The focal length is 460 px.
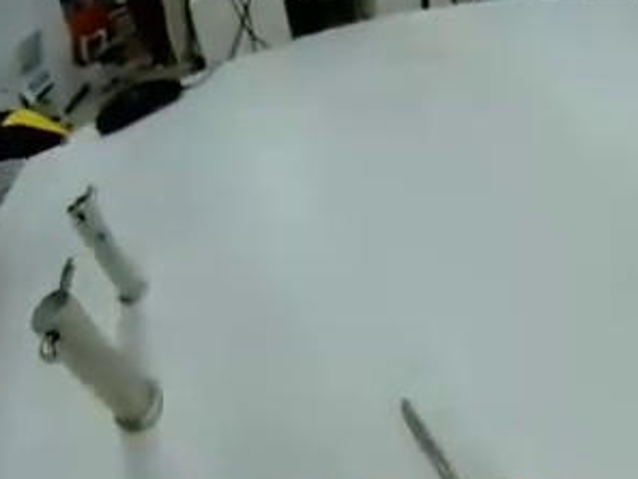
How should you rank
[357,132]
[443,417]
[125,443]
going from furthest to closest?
[357,132], [125,443], [443,417]

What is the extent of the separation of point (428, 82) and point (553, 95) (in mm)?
105

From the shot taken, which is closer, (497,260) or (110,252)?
(497,260)

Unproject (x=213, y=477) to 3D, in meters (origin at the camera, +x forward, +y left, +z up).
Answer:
(0.146, 0.042, -0.083)

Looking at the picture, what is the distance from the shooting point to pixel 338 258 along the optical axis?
0.711 ft

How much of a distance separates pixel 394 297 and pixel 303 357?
0.046m

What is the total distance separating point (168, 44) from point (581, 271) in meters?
4.187

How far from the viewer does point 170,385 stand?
184 mm

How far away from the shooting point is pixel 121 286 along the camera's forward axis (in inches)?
8.88

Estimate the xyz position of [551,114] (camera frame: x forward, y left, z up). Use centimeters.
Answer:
(28.6, -15.9, 9.3)

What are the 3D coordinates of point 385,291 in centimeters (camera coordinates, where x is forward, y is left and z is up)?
(19.4, -2.9, -2.2)

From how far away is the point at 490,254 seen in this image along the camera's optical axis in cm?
19.5

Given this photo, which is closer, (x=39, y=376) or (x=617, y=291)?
(x=617, y=291)

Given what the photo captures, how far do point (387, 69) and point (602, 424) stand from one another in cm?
36.8

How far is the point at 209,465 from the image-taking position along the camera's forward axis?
150 millimetres

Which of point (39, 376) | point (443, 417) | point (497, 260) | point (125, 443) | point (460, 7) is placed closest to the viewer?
point (443, 417)

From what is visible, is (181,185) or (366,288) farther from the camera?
(181,185)

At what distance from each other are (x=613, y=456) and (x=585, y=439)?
0.012 m

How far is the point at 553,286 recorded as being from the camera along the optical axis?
17.1 centimetres

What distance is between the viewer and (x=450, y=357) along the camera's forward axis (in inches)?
6.27

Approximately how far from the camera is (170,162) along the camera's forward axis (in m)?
0.362

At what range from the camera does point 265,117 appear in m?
0.382

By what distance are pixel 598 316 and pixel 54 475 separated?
246mm
